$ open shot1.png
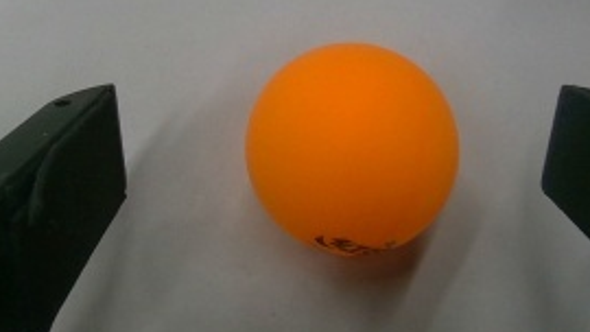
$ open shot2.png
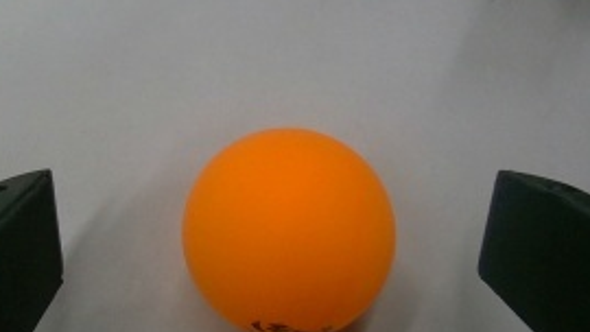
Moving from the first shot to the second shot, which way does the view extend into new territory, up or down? up
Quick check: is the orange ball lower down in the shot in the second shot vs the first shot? yes
